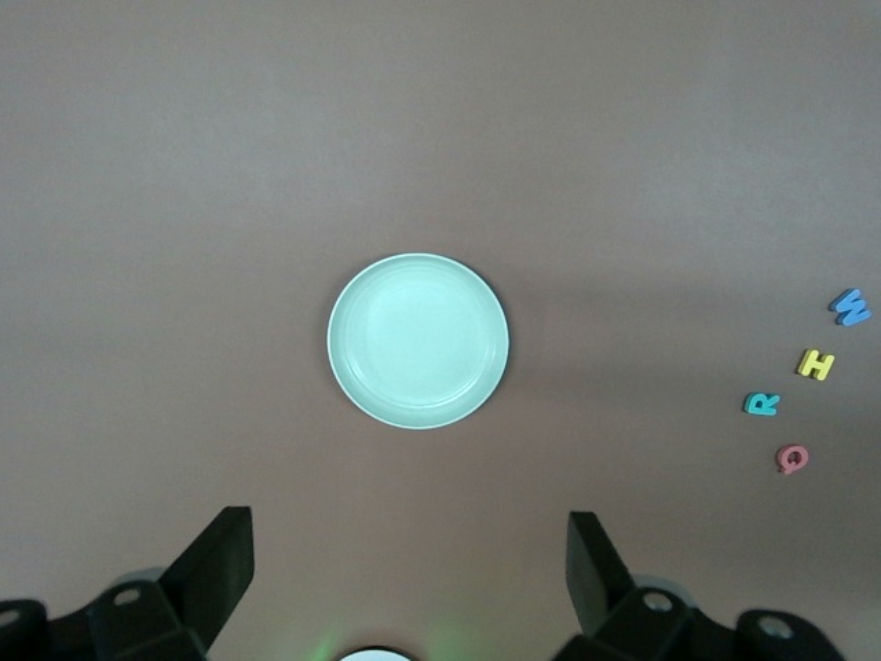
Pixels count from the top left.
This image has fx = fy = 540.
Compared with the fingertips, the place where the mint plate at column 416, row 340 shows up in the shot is higher.
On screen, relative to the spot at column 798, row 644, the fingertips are higher.
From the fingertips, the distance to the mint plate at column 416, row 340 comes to 45cm.
